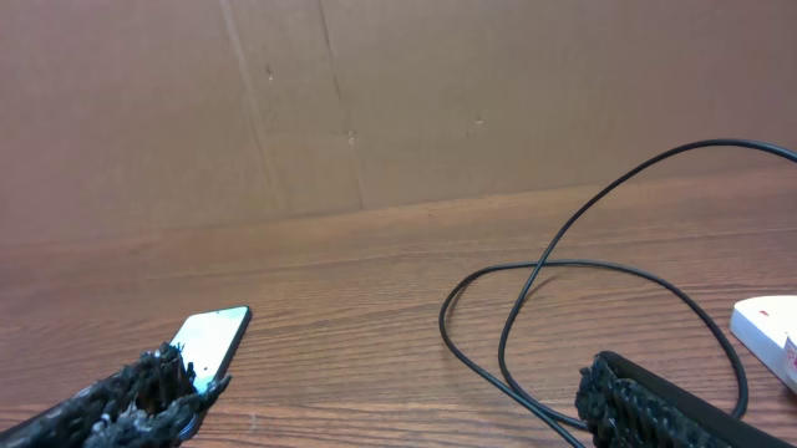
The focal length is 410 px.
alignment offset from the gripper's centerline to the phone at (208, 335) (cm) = left: 19 / down: 21
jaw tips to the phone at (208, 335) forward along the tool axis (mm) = 254
